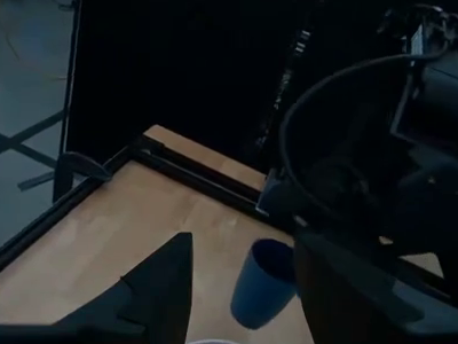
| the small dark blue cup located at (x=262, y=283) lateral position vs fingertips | Right by 0.054 m. |
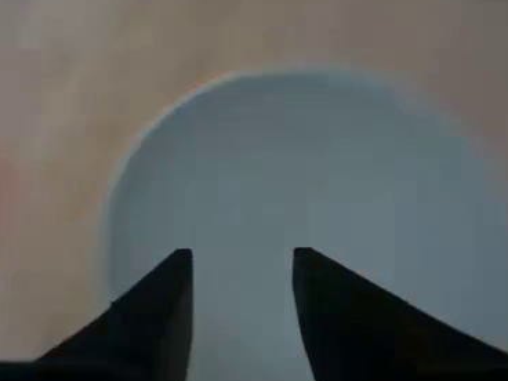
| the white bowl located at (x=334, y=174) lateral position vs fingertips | Right by 0.063 m. |
